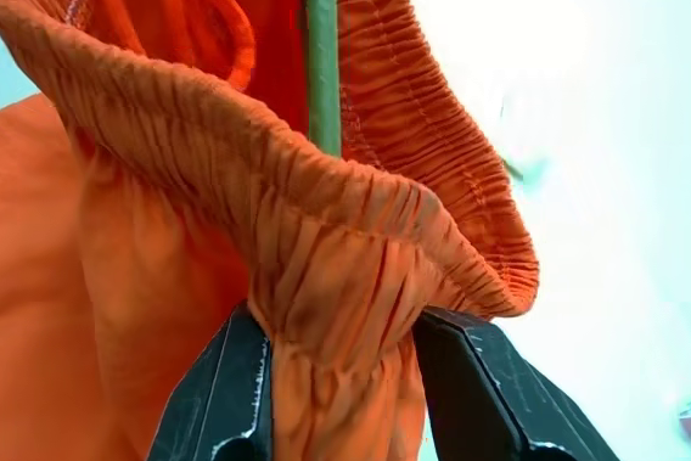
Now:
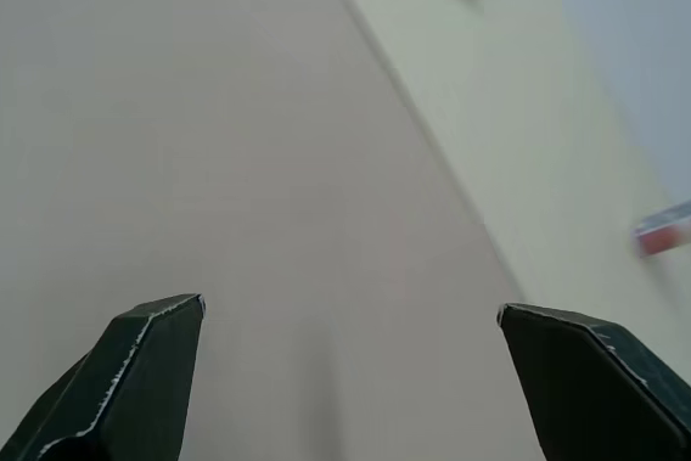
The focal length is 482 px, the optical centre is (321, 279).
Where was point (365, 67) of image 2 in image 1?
hidden
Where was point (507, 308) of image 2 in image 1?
on the gripper
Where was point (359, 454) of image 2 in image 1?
out of view
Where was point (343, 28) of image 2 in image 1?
hidden
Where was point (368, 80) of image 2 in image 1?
hidden
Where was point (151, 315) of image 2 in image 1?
on the gripper
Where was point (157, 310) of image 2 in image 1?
on the gripper
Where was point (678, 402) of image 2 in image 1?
on the gripper
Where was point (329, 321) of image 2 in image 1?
out of view
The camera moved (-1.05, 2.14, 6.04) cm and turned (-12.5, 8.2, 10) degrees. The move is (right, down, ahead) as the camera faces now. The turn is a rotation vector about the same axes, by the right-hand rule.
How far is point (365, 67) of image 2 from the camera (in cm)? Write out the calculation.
Same point in image 1: hidden, so can't triangulate
Depth ≈ 28.4 cm
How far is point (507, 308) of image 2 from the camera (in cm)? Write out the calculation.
Same point in image 1: it moves with the camera, so can't triangulate
Depth ≈ 9.8 cm
